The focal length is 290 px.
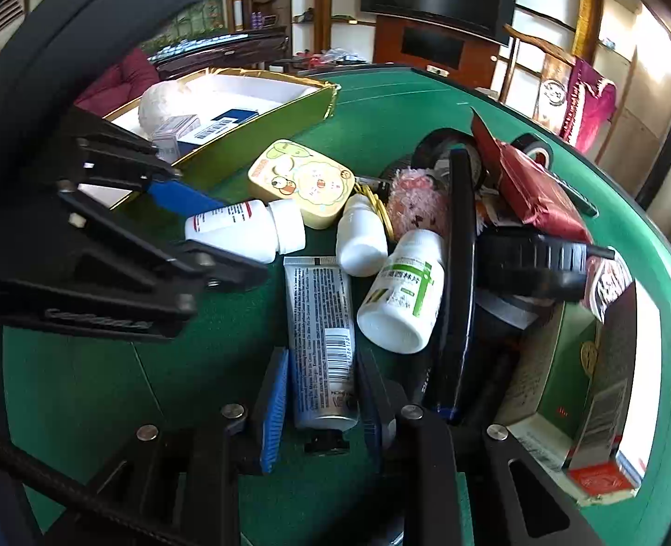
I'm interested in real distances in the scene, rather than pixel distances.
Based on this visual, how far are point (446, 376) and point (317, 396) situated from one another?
2.27 inches

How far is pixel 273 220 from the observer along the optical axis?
152 millimetres

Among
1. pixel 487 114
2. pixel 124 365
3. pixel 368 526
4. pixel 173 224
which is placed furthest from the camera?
pixel 487 114

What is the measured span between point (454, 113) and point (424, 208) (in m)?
0.309

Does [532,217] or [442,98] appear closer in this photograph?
[532,217]

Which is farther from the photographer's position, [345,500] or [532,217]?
[532,217]

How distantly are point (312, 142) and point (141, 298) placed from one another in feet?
0.742

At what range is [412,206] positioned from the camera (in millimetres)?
159

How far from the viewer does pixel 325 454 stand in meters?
0.102

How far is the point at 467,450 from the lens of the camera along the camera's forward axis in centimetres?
6.5

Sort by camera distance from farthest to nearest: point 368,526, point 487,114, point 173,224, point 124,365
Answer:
point 487,114 → point 173,224 → point 124,365 → point 368,526

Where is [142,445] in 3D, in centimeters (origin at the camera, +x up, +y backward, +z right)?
(-4.7, -5.5, -5.3)

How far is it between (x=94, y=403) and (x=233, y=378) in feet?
0.290

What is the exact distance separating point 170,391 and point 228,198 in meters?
0.143

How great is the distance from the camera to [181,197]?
149 mm

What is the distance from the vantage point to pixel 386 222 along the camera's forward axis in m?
0.163

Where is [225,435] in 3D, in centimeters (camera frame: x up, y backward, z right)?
(-4.4, -6.5, -3.0)

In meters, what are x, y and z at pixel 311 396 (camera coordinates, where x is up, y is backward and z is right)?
(-0.051, -0.111, -0.010)

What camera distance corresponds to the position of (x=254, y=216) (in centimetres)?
14.6

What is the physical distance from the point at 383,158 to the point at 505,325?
0.176 m

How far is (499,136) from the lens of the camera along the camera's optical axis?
32.1cm

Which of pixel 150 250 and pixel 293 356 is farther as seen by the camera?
pixel 293 356

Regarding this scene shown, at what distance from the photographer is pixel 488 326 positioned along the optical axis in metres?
0.137
